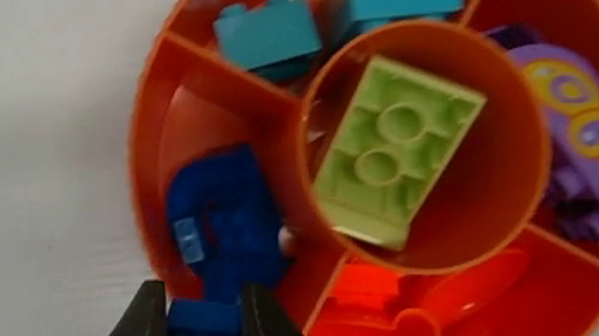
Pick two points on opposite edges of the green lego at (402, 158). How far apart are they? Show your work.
Real span ~ 3.2 cm
Edge pixels: (338, 127), (438, 176)
Span in the image = sqrt((438 - 338)**2 + (176 - 127)**2) = 111 px
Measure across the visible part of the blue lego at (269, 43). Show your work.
Real span ~ 2.6 cm
Edge pixels: (258, 8), (282, 82)
Span in the image = sqrt((282 - 258)**2 + (82 - 8)**2) = 78 px
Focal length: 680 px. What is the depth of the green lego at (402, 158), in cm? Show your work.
Distance from the camera = focal length * real span / span in the image = 680 * 3.2 / 111 = 19.6 cm
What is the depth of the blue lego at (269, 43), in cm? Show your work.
Distance from the camera = focal length * real span / span in the image = 680 * 2.6 / 78 = 22.7 cm
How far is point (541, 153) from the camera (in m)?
0.164
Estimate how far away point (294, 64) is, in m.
0.226
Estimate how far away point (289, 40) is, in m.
0.221
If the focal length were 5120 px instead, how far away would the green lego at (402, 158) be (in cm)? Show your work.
Distance from the camera = focal length * real span / span in the image = 5120 * 3.2 / 111 = 147.6 cm
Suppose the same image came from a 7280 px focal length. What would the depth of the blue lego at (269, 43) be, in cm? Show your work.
Distance from the camera = focal length * real span / span in the image = 7280 * 2.6 / 78 = 242.7 cm
